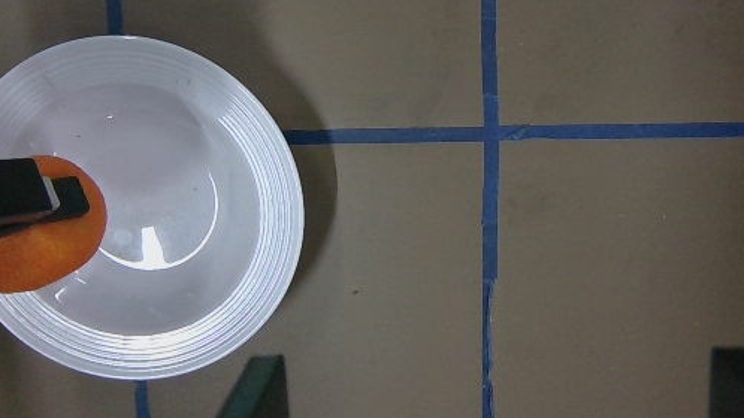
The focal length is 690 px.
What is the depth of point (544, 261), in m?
0.479
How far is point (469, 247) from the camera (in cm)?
47.7
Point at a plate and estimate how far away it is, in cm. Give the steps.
Location: (188, 160)
Endpoints: (117, 38), (152, 376)
Size in pixels = sqrt((152 - 117)**2 + (376 - 38)**2) = 340 px
Physical size ~ 22.3 cm
Distance from the camera = focal length * physical size / size in pixels = 690 * 22.3 / 340 = 45.3 cm
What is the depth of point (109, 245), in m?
0.466
